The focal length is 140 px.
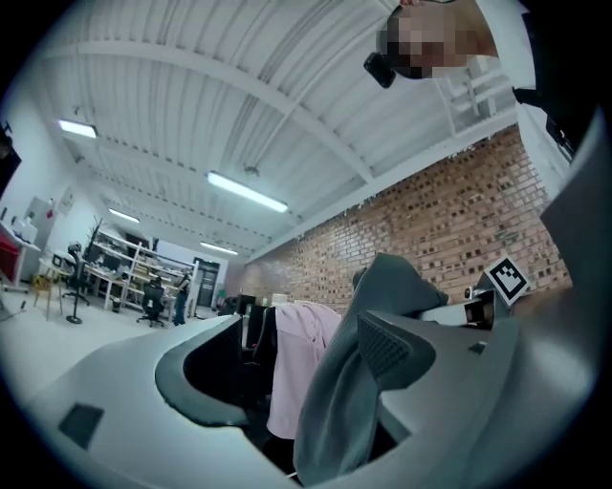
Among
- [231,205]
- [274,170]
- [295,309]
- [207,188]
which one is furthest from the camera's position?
[231,205]

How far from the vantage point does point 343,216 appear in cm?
203.6

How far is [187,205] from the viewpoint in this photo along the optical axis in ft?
9.654

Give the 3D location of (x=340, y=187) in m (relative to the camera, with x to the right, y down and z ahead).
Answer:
(0.613, -0.905, 2.231)

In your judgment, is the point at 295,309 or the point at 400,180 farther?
the point at 400,180

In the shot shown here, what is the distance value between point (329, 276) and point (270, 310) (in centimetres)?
157.5

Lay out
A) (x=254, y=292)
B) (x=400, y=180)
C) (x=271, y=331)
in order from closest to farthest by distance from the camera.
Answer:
(x=271, y=331)
(x=400, y=180)
(x=254, y=292)

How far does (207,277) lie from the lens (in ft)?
14.008

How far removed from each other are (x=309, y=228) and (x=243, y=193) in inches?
52.25

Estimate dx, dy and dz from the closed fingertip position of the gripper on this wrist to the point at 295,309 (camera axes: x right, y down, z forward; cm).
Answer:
(-3.6, 17.4, 35.2)

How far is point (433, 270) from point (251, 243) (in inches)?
180.15

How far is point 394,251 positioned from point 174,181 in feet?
12.464

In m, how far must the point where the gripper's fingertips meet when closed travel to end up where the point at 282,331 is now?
0.327

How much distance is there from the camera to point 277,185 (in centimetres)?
232.3

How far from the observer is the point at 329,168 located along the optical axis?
75.45 inches

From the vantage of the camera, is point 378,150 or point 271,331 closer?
point 271,331

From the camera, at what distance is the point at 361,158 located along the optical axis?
1.686 meters

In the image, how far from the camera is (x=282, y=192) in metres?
2.465

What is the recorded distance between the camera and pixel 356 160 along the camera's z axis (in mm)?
1625

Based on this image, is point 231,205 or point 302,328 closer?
point 302,328

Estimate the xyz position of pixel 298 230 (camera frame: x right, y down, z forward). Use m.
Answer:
(-0.094, -0.259, 3.011)

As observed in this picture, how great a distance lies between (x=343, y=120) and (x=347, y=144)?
1.031 ft

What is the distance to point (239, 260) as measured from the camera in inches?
189.52

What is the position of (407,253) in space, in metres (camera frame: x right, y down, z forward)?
(0.963, 0.098, 1.161)

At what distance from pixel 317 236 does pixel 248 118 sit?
6.335ft

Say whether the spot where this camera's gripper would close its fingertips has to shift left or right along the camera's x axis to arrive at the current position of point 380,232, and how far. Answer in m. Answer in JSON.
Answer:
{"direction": "right", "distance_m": 0.834}

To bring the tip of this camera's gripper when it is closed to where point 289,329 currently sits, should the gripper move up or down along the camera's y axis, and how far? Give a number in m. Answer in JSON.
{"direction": "down", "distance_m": 0.195}
